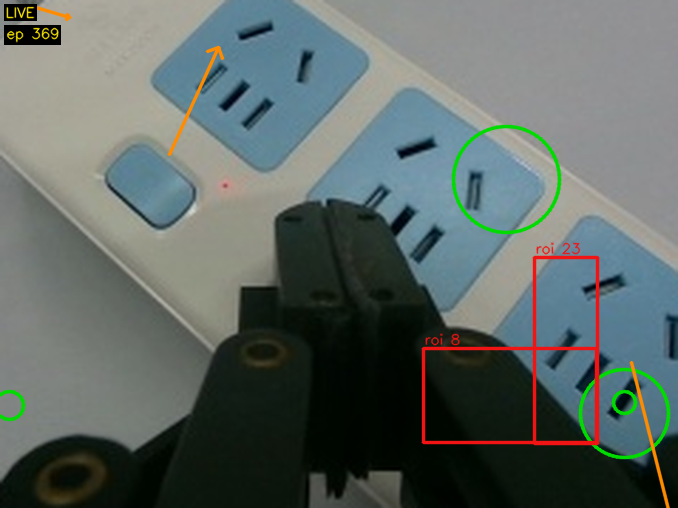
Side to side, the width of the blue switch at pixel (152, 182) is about 1.2cm.
